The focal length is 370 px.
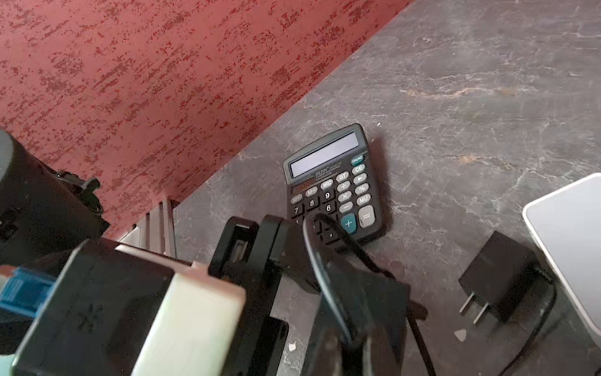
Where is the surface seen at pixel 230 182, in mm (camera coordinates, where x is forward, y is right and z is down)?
(653, -113, -13)

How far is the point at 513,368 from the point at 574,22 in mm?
382

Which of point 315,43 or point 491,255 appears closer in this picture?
point 491,255

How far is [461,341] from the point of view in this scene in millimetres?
281

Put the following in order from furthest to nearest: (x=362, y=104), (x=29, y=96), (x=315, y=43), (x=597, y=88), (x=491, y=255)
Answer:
1. (x=315, y=43)
2. (x=29, y=96)
3. (x=362, y=104)
4. (x=597, y=88)
5. (x=491, y=255)

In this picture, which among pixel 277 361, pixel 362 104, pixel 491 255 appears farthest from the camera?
pixel 362 104

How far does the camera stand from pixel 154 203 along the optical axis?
0.77 m

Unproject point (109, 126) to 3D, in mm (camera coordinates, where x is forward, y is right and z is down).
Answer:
(683, -323, -104)

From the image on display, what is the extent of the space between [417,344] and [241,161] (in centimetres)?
45.8

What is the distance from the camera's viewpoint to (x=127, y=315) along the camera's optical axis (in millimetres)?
104

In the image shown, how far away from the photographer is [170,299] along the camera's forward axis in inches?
4.19

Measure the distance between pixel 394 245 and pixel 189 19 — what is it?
51.4 cm

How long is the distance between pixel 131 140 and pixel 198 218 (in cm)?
19.9

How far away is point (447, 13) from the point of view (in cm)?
58.6

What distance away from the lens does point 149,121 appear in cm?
70.0

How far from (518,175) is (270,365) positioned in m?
0.27

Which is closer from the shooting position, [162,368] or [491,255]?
[162,368]

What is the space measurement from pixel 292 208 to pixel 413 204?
5.85 inches

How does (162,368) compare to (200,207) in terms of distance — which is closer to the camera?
(162,368)

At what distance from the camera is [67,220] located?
179mm

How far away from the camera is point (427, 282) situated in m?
0.33

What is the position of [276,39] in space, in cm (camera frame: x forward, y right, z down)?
(70.8, -4.4, -27.1)

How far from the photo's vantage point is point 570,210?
0.26 metres
